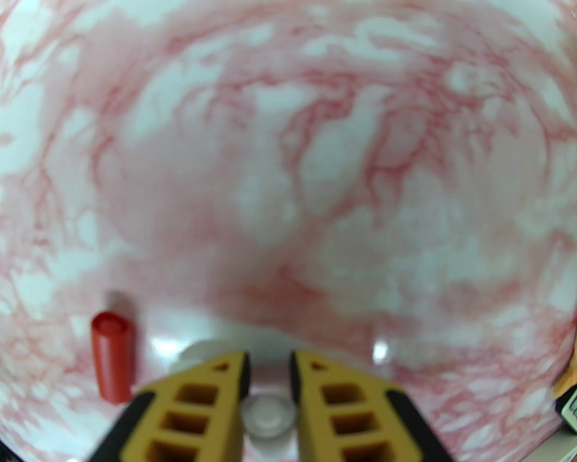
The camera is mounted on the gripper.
Input: Looking at this photo, what's the depth of the small white plastic cap at (268, 415)?
Output: The small white plastic cap at (268, 415) sits about 6.9cm away.
Input: the depth at the short red plastic cap at (112, 357)?
Output: It's roughly 8.9cm from the lens.
Input: Does the camera see point (92, 146) from a shorter distance than point (245, 404)? Return a boolean.
Output: false
Input: How far is the small white plastic cap at (268, 415) located from the short red plastic cap at (112, 357)?
Output: I'd say 6.0cm.
Input: Give the 3D distance separating point (486, 132) and point (132, 131).
Output: roughly 12.2cm
Input: what depth is point (453, 377) at
Output: 8.9cm from the camera.
Input: I'd like the distance from the camera to point (132, 131).
Output: It's about 9.2cm away.
Input: camera to point (471, 88) distance pls
Output: Depth: 7.7cm.
